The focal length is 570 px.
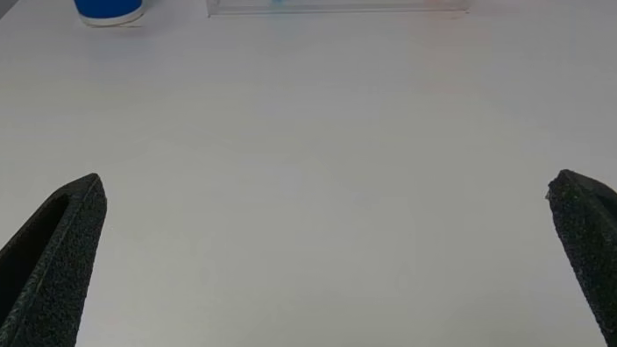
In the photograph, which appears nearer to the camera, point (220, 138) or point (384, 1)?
point (220, 138)

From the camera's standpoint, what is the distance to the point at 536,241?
0.965 feet

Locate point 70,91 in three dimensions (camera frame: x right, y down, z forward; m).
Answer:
(-0.178, -0.061, 0.420)

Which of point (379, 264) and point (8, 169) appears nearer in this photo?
point (379, 264)

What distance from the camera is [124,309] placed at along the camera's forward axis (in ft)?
0.854

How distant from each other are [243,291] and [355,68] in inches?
9.17

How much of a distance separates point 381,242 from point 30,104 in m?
0.277

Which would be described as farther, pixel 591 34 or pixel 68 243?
pixel 591 34

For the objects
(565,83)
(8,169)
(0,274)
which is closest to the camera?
(0,274)

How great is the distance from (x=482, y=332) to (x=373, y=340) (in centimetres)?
4.8

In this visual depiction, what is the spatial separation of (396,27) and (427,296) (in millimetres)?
301

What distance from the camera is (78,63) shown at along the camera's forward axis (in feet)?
1.497

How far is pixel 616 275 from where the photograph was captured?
0.313 ft

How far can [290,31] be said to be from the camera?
499 mm

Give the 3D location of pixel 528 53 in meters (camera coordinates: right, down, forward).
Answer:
(0.176, -0.095, 0.464)

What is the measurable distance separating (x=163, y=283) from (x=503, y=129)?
0.239 m

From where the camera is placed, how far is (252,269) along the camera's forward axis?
279 millimetres

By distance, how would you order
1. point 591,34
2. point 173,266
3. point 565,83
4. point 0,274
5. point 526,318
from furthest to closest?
point 591,34 > point 565,83 > point 173,266 > point 526,318 > point 0,274

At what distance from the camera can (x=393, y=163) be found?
13.68 inches

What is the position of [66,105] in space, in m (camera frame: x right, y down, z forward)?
(-0.175, -0.049, 0.404)

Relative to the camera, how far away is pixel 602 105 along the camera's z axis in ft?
1.310

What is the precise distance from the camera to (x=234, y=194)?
325 mm

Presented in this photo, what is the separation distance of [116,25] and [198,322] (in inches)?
13.80
